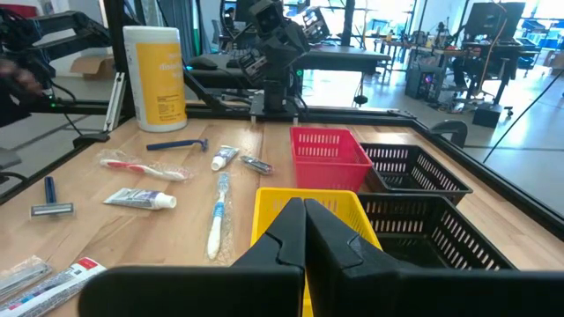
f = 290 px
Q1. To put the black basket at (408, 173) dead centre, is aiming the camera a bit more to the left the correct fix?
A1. no

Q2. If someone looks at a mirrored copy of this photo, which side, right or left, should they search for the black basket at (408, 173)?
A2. left

